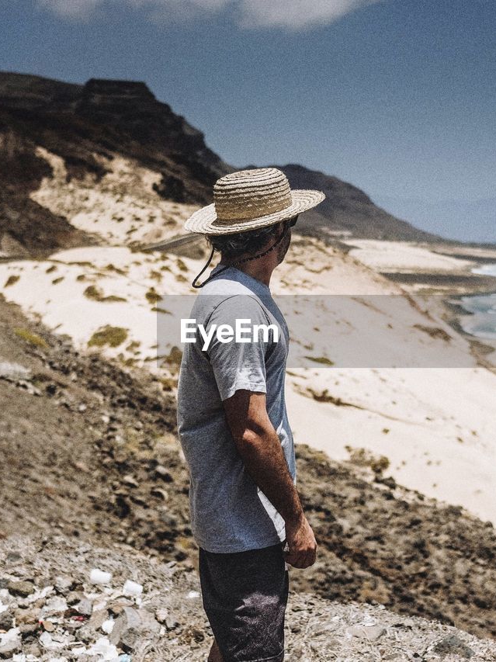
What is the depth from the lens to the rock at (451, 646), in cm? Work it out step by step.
Opposite edges: (433, 647), (473, 653)
Physical size across the view ≈ 29.2 cm
Apparent size = √((473 - 433)² + (653 - 647)²) = 40 px
Focal length ≈ 540 px
Depth = focal length × physical size / apparent size = 540 × 29.2 / 40 = 394.2 cm
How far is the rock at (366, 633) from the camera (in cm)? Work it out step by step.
Opposite edges: (347, 632), (386, 632)
Physical size across the view ≈ 29.5 cm
Apparent size = 386 - 347 = 39 px
Depth = focal length × physical size / apparent size = 540 × 29.5 / 39 = 408.5 cm
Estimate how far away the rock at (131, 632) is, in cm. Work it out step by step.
Opposite edges: (115, 618), (155, 638)
Physical size across the view ≈ 31.2 cm
Apparent size = √((155 - 115)² + (638 - 618)²) = 45 px
Depth = focal length × physical size / apparent size = 540 × 31.2 / 45 = 374.4 cm
